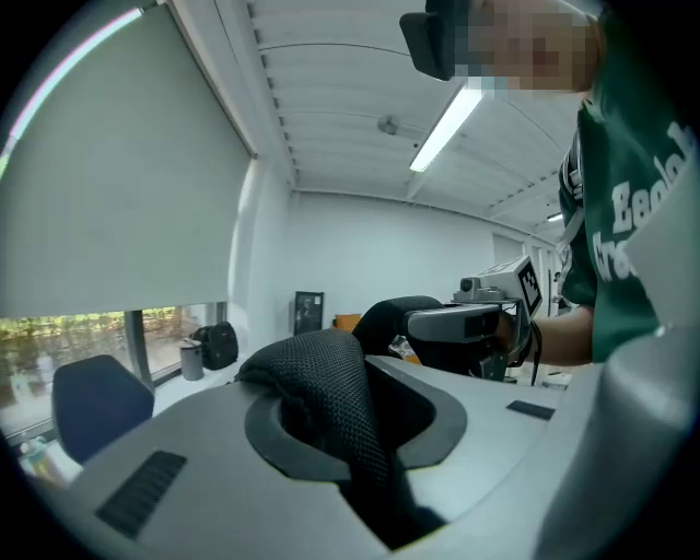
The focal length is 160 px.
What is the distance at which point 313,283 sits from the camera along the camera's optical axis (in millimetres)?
2909

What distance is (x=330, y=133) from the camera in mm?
1824

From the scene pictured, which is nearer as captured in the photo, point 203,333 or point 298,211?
point 203,333

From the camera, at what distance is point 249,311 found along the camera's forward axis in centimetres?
170.9

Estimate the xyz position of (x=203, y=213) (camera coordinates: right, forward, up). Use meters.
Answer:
(-1.334, 1.132, 0.554)

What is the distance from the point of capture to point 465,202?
10.361 feet

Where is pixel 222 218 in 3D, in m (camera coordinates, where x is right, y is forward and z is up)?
(-1.361, 1.415, 0.600)

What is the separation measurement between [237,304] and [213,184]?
1285 millimetres

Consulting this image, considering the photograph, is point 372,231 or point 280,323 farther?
point 372,231

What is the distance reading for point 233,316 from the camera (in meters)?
1.605

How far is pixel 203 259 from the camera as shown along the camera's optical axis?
120.7cm

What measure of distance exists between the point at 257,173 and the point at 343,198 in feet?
5.678

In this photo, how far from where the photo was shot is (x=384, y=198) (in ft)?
9.977

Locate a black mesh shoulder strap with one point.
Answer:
(327, 405)

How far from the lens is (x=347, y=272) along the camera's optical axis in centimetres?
298.0

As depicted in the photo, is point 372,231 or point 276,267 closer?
point 276,267

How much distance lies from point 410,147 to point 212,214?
8.609 ft

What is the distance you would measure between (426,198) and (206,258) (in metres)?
3.712
